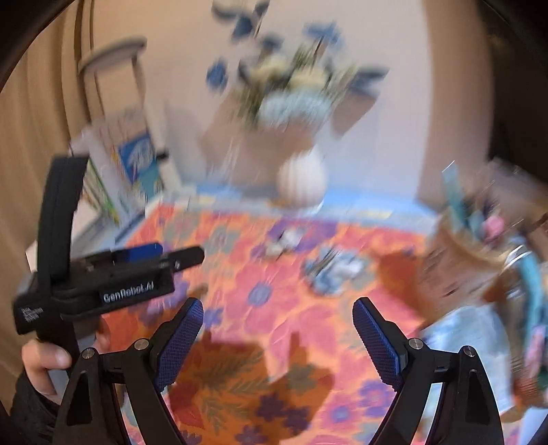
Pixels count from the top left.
### what's the real distance the surface at (374, 211) to the surface at (257, 401)
Give it in cm.
36.9 cm

### How much more distant than the surface at (421, 334) is the surface at (374, 211) in cm?
19.7 cm

### What's the straight distance from the surface at (421, 334) over to the surface at (184, 120) in cm?
63.5 cm

### What distance is the surface at (115, 228) from the camera at in cm?
47.3 cm

### I'd like to know how much farther the surface at (184, 120) is than the surface at (114, 285) from where the camera is. Give it in cm.
34.7 cm

